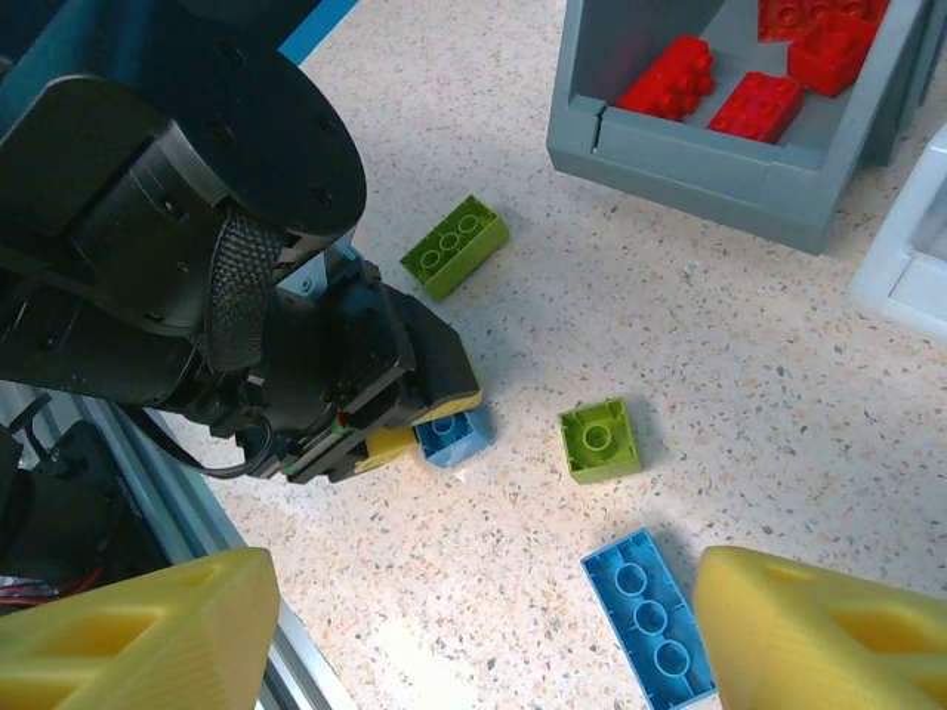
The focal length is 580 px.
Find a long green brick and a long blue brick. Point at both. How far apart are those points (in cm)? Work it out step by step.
Long green brick: pixel (455, 246), depth ≈ 35.4 cm
Long blue brick: pixel (648, 619), depth ≈ 23.3 cm
Difference in the image plane ≈ 19.3 cm
Depth difference = 35.4 - 23.3 = 12.1 cm
Total distance = √(difference in the image plane² + depth difference²) = √(19.3² + 12.1²) = 22.8 cm
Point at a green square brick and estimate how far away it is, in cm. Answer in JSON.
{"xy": [600, 441], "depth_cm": 27.8}
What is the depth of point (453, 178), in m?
0.411
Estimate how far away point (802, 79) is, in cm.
31.9
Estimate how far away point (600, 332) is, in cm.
31.5
